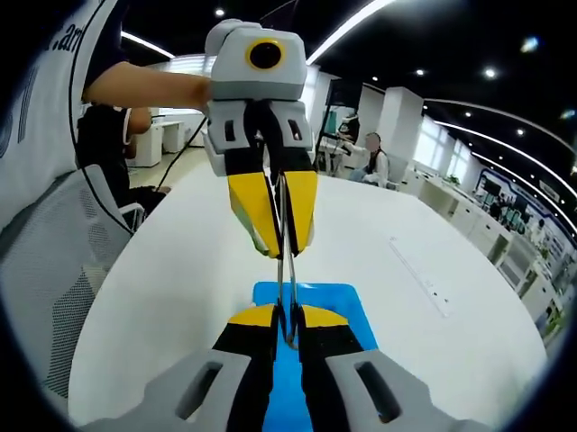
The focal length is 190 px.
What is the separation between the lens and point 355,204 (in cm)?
61.7

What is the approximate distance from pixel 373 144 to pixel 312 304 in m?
2.233

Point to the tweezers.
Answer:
[293, 278]

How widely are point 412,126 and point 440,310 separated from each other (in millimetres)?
4487

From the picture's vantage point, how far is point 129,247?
24.7cm

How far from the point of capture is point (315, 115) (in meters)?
3.890

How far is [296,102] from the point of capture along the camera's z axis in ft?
0.473

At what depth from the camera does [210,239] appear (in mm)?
325

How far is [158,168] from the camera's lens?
249.4cm

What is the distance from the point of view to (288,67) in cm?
11.5

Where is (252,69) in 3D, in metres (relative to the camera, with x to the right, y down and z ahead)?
(-0.028, -0.113, 0.109)

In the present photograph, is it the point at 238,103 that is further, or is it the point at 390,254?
the point at 390,254

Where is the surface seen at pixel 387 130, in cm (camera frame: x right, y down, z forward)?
(212.8, -196.1, 346.7)

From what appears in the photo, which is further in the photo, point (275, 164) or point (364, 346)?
point (364, 346)

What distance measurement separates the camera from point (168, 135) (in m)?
3.001

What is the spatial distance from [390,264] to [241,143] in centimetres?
38.1

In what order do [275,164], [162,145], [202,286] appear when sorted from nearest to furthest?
[275,164], [202,286], [162,145]

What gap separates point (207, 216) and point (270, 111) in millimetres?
310
